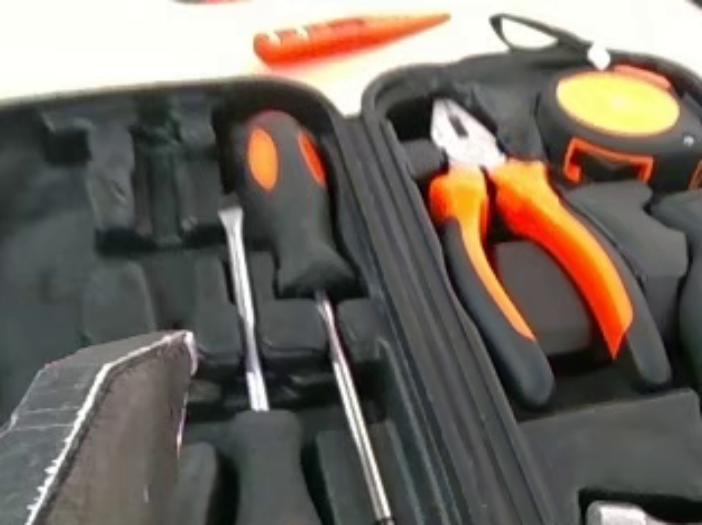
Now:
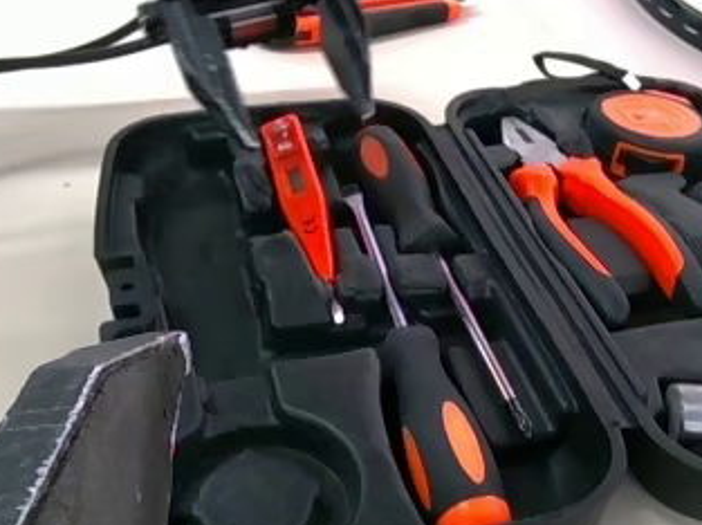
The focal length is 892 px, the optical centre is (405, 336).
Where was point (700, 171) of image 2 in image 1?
[672, 180]
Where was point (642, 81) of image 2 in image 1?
[612, 56]
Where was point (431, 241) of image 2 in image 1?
[316, 280]
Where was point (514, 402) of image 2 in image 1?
[388, 523]
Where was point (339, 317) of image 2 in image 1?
hidden
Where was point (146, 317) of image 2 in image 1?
out of view
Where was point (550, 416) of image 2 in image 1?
out of view
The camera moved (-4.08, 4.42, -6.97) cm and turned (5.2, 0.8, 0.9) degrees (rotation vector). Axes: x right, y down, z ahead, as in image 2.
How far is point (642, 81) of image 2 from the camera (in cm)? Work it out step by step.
Same point in image 1: (612, 56)
Lens distortion: small
With the camera's turn undone = (612, 56) rotated by (-5.2, -0.8, -0.9) degrees = (590, 140)
Disparity in y = 140 − 81 = 59 px
Pixels from centre = 140 − 336 = -196 px
Depth = (focal length × move down − pixels from centre × move ahead) / disparity = (892 × 4.42 − (-196) × (-6.97)) / 59 = (3942.64 − 1366.12) / 59 = 2576.52 / 59 = 43.7 cm
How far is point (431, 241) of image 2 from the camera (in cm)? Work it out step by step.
Same point in image 1: (316, 280)
Lens distortion: small
With the camera's turn undone = (316, 280) rotated by (-5.2, -0.8, -0.9) degrees = (303, 363)
Disparity in x = 303 − 431 = -128 px
Pixels from centre = 303 − 405 = -102 px
Depth = (focal length × move right − pixels from centre × move ahead) / disparity = (892 × (-4.08) − (-102) × (-6.97)) / (-128) = (-3639.36 − 710.94) / (-128) = -4350.3 / (-128) = 34.0 cm
